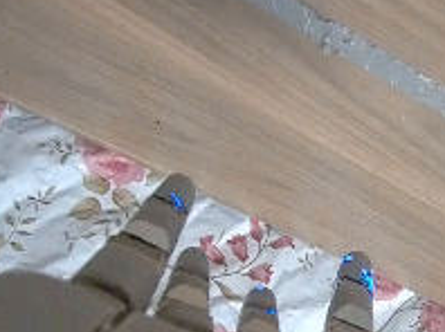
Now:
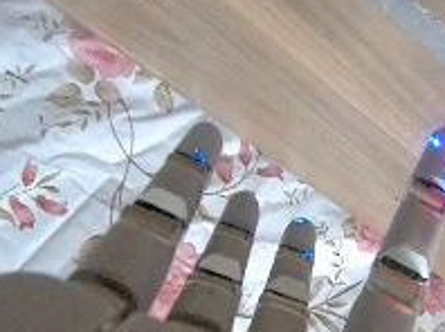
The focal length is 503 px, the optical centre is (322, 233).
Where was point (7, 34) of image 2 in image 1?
[26, 163]
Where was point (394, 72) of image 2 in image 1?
[401, 134]
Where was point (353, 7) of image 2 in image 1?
[363, 87]
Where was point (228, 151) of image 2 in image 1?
[240, 230]
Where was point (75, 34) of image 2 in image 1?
[88, 152]
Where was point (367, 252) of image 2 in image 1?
[381, 299]
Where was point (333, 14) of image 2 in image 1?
[345, 95]
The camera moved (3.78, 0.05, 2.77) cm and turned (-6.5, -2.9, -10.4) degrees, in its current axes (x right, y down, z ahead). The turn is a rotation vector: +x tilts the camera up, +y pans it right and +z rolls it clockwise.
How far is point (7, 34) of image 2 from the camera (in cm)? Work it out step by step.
In image 1: (26, 163)
Lens distortion: small, but non-square pixels can throw off triangulation
Estimated depth ~ 39.4 cm
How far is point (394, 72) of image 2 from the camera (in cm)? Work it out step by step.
In image 1: (401, 134)
Lens distortion: small, but non-square pixels can throw off triangulation
Estimated depth ~ 26.8 cm
